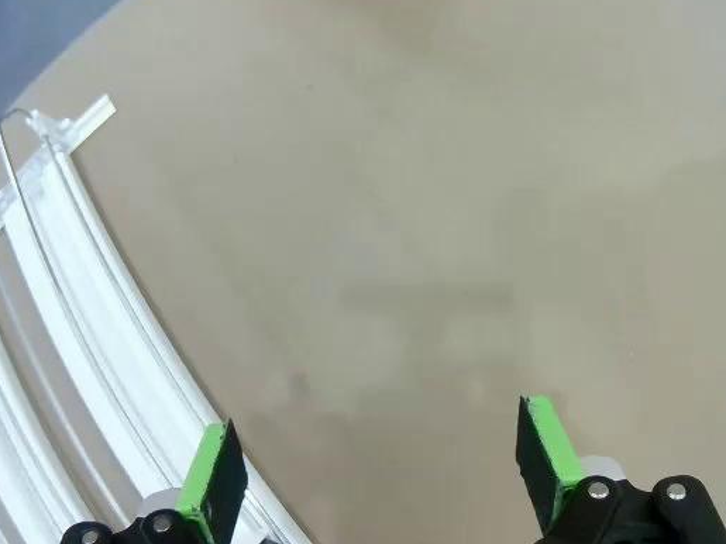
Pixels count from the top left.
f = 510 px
**How far away from the viewer does point 4,72 sit (m)? Reply in plain English.**
I'd estimate 1.097 m.

**point 35,113 or point 701,30 nearer to camera
Reply in plain English.**
point 701,30

**Which of point 544,189 or point 189,23 is the shorter distance from the camera? Reply in plain English.**
That would be point 544,189.

**Point 432,502 — depth (m)? Reply in plain English.**
Roughly 0.231 m from the viewpoint.

**How far away from the viewer does point 164,360 sit (m)? Reply in plain English.**
Roughly 0.255 m from the viewpoint.

**Point 189,23 is how far from point 164,360 (m)? Reply in plain English.**
Close to 0.209 m.

**how far between point 432,502 and point 544,189
(Unit: m) Reply in plain English.**
Roughly 0.165 m.

